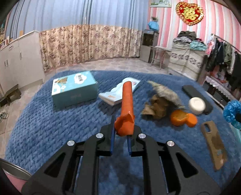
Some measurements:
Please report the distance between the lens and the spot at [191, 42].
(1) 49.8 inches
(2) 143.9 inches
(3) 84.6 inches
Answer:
1
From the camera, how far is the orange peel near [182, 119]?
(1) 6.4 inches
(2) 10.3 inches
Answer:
1
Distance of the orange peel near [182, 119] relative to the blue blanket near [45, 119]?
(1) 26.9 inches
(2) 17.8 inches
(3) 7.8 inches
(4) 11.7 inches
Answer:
4
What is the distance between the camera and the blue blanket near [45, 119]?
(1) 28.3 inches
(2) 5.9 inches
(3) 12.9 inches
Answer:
2
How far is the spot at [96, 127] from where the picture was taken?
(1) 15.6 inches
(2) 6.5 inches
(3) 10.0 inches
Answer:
2
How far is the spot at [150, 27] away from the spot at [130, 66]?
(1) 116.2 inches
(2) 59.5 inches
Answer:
2
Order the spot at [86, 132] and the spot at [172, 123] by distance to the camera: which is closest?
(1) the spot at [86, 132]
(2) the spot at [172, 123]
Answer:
1
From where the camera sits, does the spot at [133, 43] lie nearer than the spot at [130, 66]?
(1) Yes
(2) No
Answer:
2
